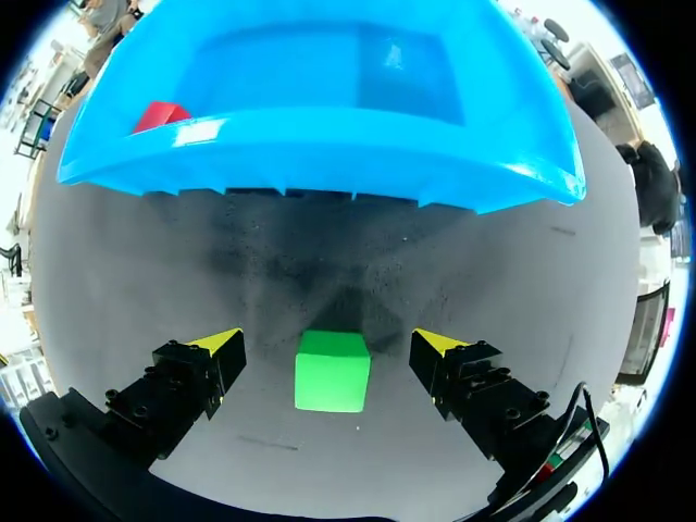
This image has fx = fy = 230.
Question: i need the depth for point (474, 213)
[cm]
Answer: 11.1

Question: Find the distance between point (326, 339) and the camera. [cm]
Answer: 9.9

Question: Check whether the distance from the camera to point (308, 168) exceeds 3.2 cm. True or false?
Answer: True.

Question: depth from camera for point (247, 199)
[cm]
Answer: 11.3

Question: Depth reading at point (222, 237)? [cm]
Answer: 11.4

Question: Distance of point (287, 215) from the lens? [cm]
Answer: 11.3

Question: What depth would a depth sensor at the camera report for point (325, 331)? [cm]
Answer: 11.1

